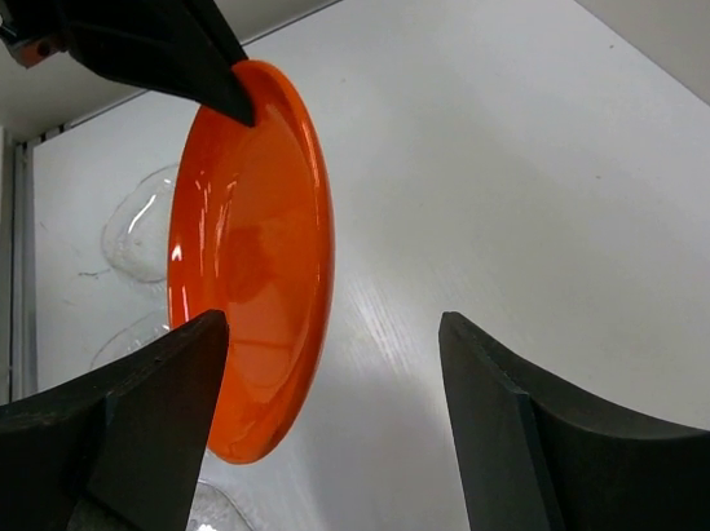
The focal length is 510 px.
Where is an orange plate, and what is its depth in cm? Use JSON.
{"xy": [252, 231], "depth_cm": 21.6}
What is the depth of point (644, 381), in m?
0.367
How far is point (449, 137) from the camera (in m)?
0.529
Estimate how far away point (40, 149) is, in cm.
69.0
